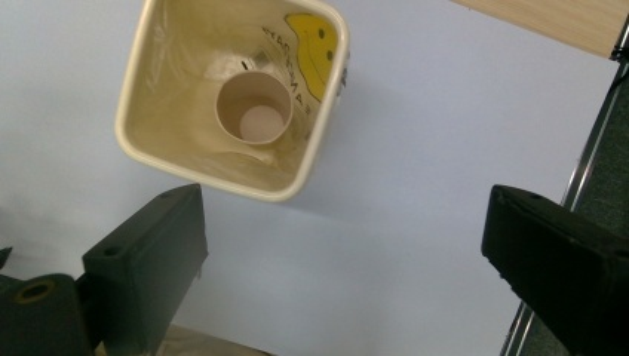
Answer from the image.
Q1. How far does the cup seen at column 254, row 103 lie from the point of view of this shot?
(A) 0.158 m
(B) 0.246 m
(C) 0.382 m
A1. C

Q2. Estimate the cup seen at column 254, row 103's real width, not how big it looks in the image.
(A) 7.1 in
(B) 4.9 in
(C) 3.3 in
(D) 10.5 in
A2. C

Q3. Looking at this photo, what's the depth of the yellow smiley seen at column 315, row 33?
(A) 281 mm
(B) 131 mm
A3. A

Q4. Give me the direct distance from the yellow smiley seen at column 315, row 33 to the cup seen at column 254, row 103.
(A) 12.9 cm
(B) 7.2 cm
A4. A

